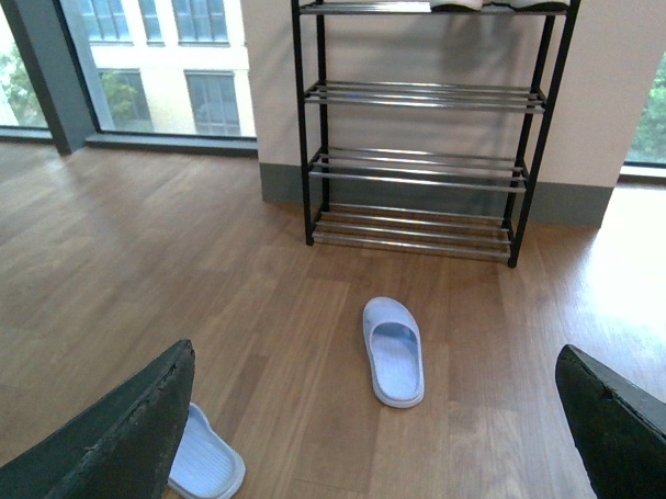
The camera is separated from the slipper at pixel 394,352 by 80.0cm.
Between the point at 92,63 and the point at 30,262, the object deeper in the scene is the point at 92,63.
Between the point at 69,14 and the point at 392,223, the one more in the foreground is the point at 392,223.
